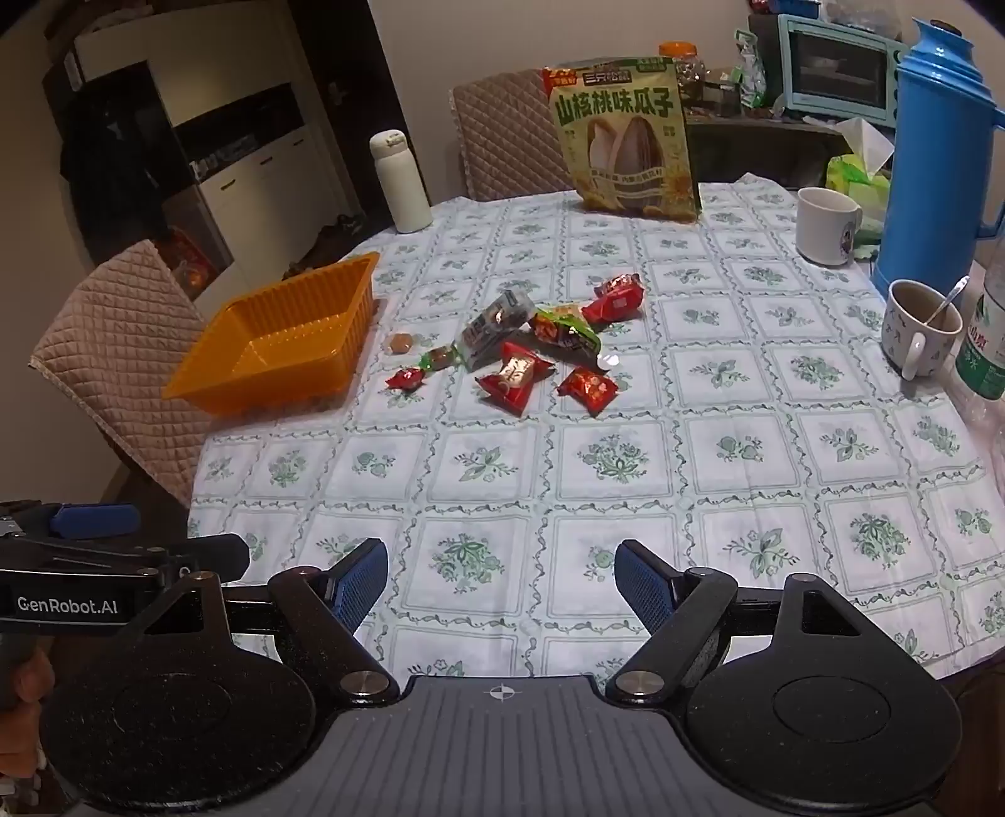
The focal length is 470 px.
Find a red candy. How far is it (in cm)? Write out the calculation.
Position in the image: (595, 389)
Endpoints: (568, 376), (609, 402)
Size in the image = sqrt((609 - 568)**2 + (402 - 376)**2) = 49 px
True size ~ 4.3 cm
Depth = focal length * true size / size in the image = 470 * 4.3 / 49 = 41.2 cm
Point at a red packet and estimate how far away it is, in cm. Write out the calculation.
Position in the image: (510, 384)
Endpoints: (496, 400), (531, 352)
Size in the image = sqrt((531 - 496)**2 + (400 - 352)**2) = 59 px
True size ~ 5.3 cm
Depth = focal length * true size / size in the image = 470 * 5.3 / 59 = 42.2 cm
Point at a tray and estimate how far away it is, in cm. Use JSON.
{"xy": [287, 341], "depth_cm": 59.1}
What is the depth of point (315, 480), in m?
0.40
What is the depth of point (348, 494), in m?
0.38
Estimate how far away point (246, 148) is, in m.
2.13
